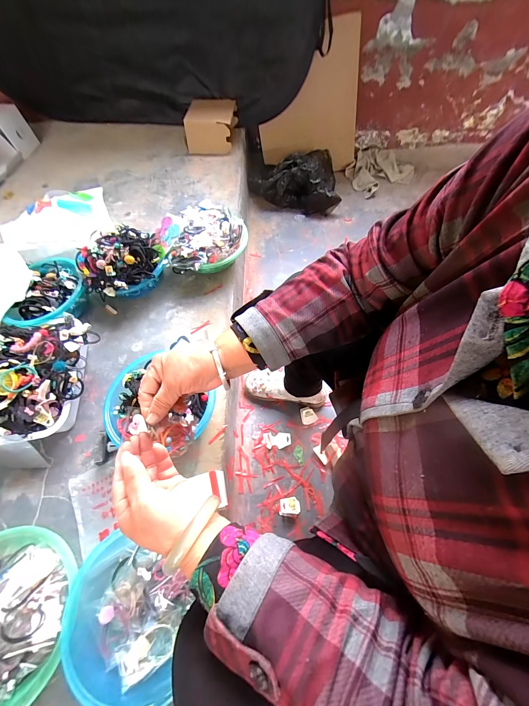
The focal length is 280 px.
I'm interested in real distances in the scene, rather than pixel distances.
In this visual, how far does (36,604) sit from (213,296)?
690mm

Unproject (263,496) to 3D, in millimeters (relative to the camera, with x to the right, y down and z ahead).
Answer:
(-2, 367, 704)

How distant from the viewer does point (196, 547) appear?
25.0 centimetres

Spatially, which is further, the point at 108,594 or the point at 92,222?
the point at 92,222

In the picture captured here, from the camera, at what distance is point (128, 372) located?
23.80 inches

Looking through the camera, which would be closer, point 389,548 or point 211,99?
point 389,548

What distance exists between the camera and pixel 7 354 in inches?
22.45

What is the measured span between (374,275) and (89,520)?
657 mm

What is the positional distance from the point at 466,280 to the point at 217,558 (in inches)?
11.86

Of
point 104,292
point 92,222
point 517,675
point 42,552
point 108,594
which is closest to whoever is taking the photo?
point 517,675

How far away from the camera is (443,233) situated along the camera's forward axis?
0.228 meters

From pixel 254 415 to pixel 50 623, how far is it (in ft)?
1.777

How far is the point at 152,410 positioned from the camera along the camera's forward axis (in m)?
0.319

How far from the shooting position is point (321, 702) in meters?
0.192

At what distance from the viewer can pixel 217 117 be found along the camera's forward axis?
1.113 meters

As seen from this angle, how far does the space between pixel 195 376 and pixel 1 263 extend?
2.636 ft

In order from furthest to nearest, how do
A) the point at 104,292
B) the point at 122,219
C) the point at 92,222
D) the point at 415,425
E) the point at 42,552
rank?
the point at 122,219 → the point at 92,222 → the point at 104,292 → the point at 42,552 → the point at 415,425

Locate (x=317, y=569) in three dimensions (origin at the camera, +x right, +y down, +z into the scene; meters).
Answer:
(0.049, 0.200, 0.255)

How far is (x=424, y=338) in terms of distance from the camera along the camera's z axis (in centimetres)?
23.3

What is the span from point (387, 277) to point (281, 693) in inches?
14.08

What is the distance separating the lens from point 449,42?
109.5 cm

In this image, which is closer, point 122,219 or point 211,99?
point 122,219

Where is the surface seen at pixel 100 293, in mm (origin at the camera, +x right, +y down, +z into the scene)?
(-422, -153, 709)
